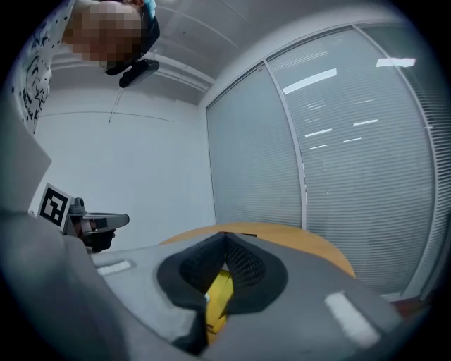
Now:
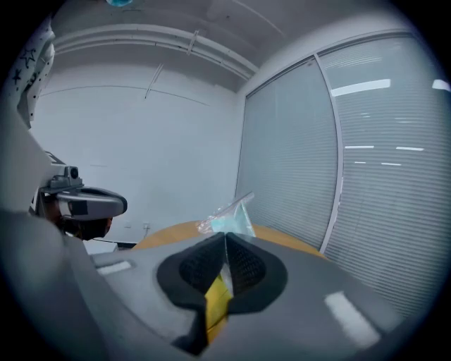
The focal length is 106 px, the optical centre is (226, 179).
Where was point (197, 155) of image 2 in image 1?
[169, 171]
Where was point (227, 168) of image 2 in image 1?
[200, 178]
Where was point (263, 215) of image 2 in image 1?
[244, 212]
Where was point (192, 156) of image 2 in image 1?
[163, 172]
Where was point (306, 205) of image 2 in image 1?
[278, 192]
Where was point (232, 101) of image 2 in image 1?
[194, 113]
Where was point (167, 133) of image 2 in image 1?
[135, 154]
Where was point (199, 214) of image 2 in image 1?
[183, 229]
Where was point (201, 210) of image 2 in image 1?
[184, 224]
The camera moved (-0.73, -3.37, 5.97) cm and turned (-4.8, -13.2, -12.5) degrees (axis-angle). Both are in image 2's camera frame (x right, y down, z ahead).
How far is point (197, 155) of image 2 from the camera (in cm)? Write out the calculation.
Same point in image 1: (169, 171)
Lens distortion: small
Corrected for the turn = (169, 171) rotated by (4.8, 13.2, 12.5) degrees = (200, 154)
Shift in x = 200 - 197 = 3 px, too small to triangulate
Depth by eye ≈ 138.6 cm
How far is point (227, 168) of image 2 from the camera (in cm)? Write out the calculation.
Same point in image 1: (200, 178)
Lens distortion: small
Corrected for the turn = (200, 178) rotated by (4.8, 13.2, 12.5) degrees = (226, 166)
Shift in y = 166 - 168 = -2 px, too small to triangulate
Depth by eye ≈ 159.8 cm
